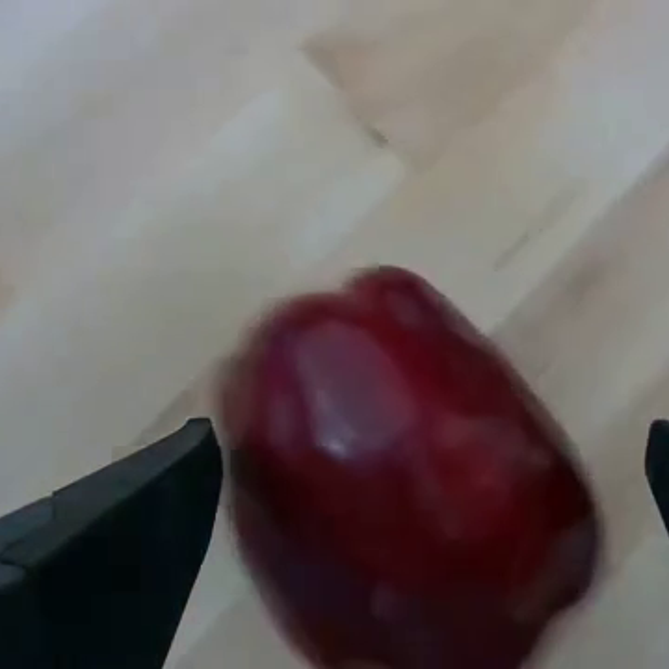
The alignment correction needed for the red pepper near (x=413, y=504) in the gripper's own frame is 0.005 m left and 0.008 m down.
